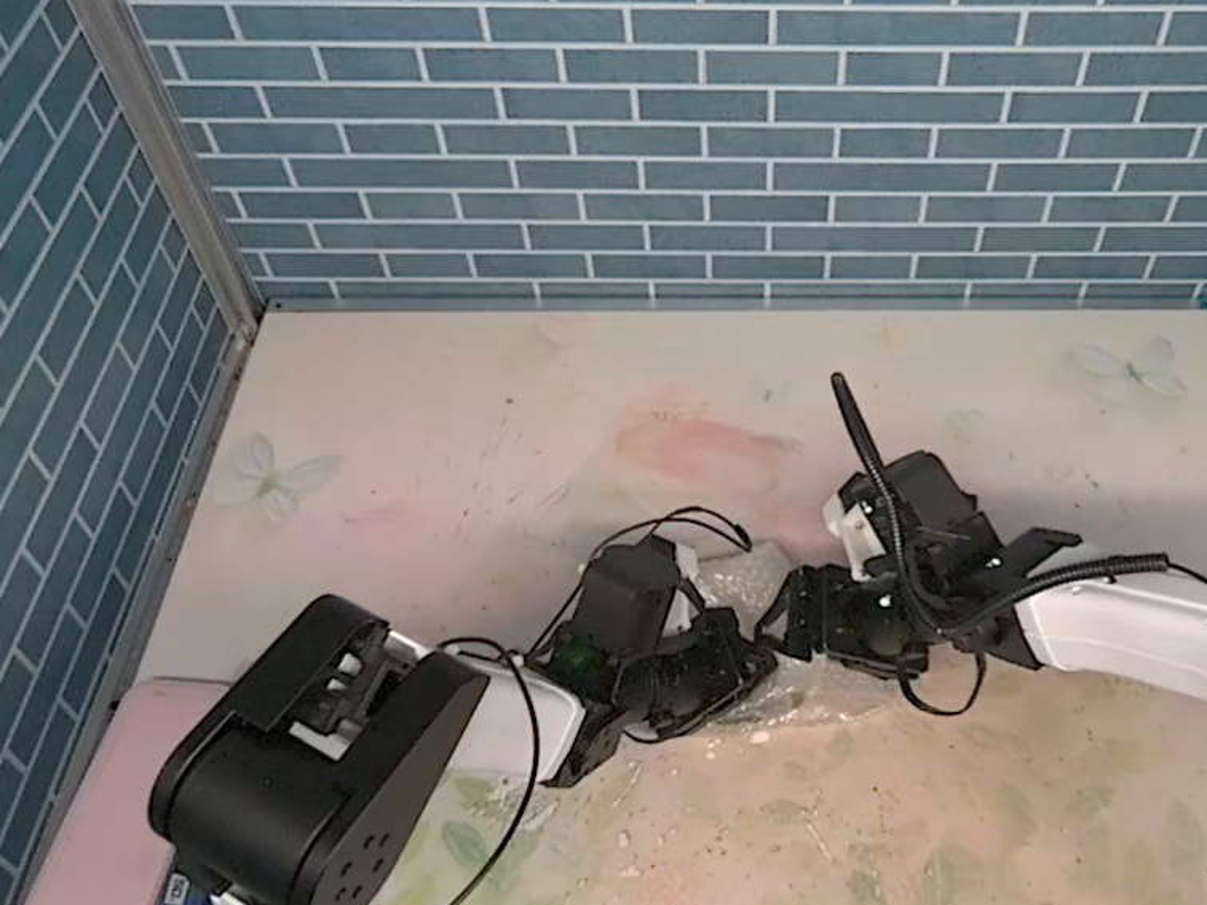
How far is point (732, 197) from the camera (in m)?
1.163
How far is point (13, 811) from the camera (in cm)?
88.8
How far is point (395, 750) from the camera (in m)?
0.503
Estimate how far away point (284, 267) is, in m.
1.230
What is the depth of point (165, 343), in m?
1.125
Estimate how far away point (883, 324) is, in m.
1.219
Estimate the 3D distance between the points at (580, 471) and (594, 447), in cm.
2.9
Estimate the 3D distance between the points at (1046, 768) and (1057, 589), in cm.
32.2
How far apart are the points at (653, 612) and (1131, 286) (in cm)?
71.6
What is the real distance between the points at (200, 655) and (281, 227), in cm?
44.2
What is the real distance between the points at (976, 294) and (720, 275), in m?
0.277
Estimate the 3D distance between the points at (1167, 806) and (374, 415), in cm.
78.6
